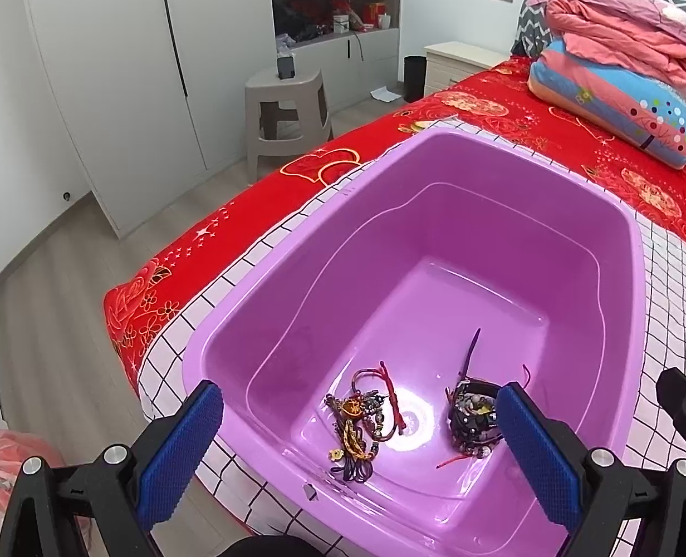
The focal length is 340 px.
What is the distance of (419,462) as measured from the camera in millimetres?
294

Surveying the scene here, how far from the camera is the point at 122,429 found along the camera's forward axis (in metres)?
0.810

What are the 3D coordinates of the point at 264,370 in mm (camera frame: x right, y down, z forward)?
(-60, 69, 246)

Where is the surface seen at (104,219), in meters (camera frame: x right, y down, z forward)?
(-1.223, -0.308, 1.417)

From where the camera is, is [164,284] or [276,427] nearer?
[276,427]

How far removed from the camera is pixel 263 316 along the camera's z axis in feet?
0.739

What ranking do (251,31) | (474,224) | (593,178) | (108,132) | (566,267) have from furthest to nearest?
(251,31), (108,132), (593,178), (474,224), (566,267)

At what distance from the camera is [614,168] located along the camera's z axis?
65.9 cm

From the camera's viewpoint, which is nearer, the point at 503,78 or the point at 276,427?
the point at 276,427

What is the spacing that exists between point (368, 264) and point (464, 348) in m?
0.153

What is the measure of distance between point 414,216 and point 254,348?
240 mm

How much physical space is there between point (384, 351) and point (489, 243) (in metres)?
0.181

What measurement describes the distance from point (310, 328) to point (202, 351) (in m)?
0.119

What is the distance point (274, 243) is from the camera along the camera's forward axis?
0.489 meters

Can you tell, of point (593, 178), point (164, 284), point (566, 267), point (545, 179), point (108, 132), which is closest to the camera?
point (545, 179)

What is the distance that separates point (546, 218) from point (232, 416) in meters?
0.348

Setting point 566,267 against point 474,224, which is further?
point 474,224

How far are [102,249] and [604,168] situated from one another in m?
1.895

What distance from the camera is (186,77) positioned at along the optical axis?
1.126 m

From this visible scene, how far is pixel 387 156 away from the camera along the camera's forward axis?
297 millimetres

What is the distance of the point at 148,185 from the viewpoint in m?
1.288

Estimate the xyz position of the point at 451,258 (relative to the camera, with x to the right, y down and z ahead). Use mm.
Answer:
(143, -27, 435)

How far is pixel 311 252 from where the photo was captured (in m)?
0.248
